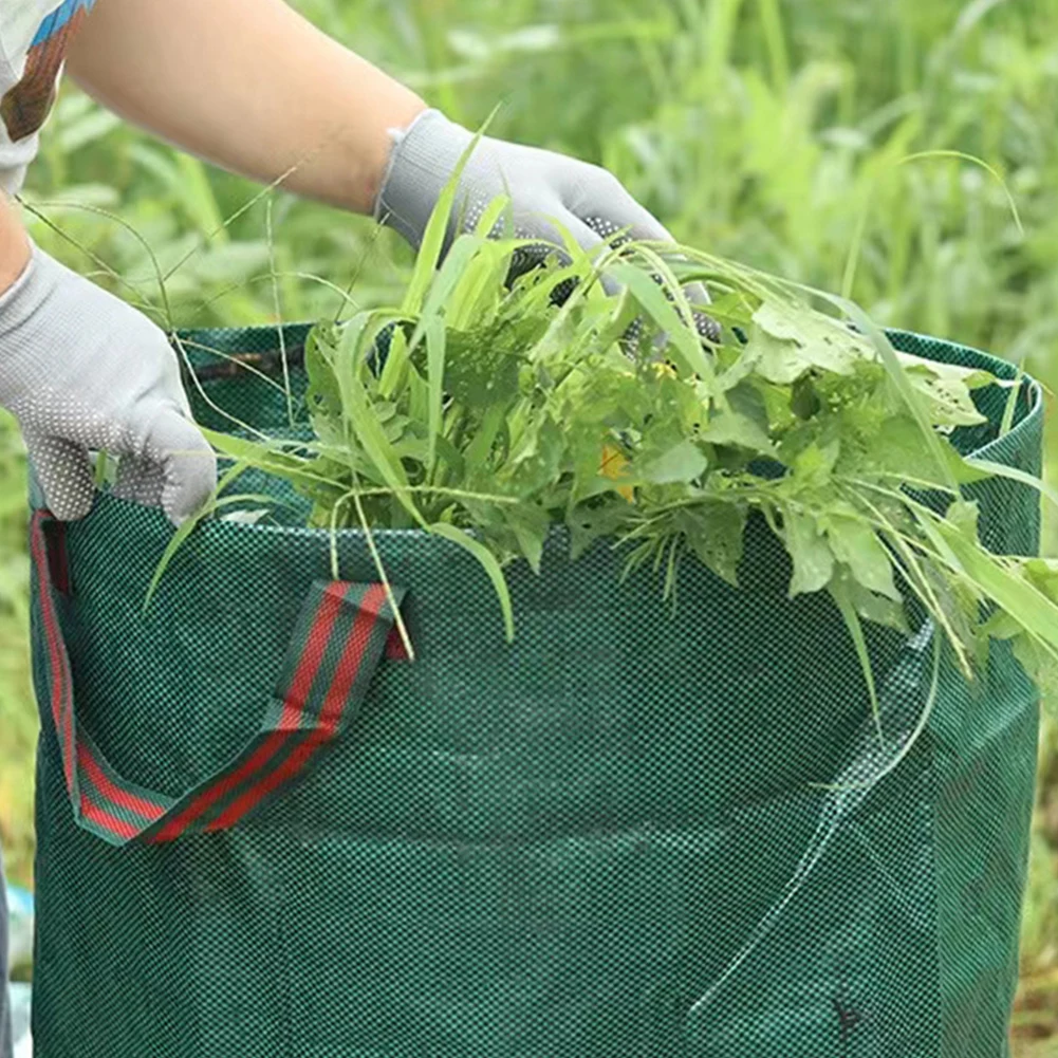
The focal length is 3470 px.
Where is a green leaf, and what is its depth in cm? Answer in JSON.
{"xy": [437, 233], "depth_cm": 181.4}
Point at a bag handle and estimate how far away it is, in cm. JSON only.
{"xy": [272, 749], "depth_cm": 171.3}
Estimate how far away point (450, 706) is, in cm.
171.3
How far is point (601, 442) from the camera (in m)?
1.693
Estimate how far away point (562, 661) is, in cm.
170.1
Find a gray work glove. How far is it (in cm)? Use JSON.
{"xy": [511, 177], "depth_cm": 205.5}
